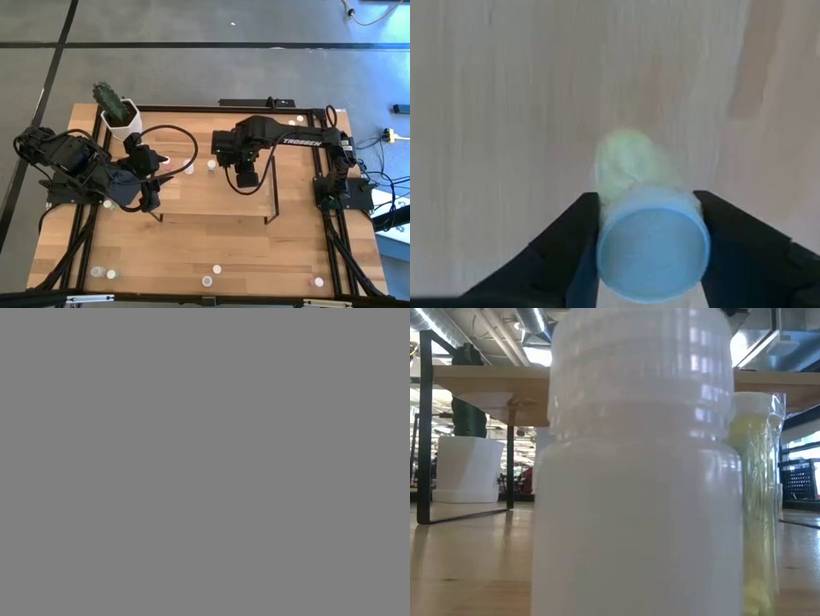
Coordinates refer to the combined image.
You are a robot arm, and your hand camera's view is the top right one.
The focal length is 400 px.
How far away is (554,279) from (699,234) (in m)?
0.040

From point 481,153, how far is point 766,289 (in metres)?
0.112

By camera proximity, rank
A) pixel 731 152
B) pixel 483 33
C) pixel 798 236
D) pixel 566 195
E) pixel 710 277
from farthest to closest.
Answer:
pixel 798 236
pixel 731 152
pixel 566 195
pixel 483 33
pixel 710 277

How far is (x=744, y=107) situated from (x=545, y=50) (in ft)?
0.687

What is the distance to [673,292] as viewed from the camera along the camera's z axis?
9.4cm

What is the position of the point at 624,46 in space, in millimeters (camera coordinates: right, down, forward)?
(3, -38, 140)

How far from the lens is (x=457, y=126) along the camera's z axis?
143mm

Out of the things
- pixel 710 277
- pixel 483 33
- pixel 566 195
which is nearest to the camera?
pixel 710 277

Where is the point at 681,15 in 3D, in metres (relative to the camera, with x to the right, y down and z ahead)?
(0.023, -0.048, 0.139)

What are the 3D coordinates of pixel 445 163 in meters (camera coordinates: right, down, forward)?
(-0.063, 0.003, 0.147)

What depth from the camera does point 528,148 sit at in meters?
0.149

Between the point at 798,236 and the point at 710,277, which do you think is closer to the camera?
the point at 710,277

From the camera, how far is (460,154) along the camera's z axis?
146 millimetres

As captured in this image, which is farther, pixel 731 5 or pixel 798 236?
pixel 798 236

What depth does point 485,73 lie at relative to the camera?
138 mm

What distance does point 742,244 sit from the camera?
0.076 meters

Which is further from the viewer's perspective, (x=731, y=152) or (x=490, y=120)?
(x=731, y=152)

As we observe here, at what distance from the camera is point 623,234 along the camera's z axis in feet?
0.297

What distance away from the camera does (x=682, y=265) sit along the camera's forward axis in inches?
3.63

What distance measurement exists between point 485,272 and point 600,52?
10.0cm

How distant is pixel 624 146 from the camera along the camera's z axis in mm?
145

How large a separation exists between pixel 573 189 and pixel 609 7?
0.068 meters
